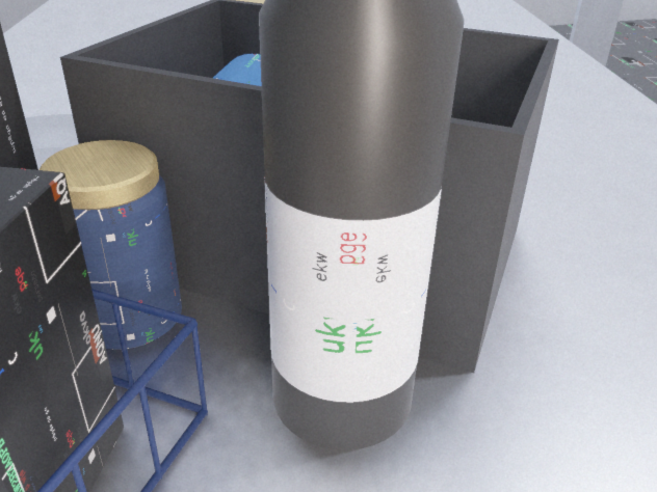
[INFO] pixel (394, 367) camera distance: 33.6 centimeters
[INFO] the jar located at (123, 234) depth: 37.5 centimeters
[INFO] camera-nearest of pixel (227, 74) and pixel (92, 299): pixel (92, 299)
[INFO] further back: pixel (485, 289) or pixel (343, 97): pixel (485, 289)
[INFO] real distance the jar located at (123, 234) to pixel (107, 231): 0.9 centimeters
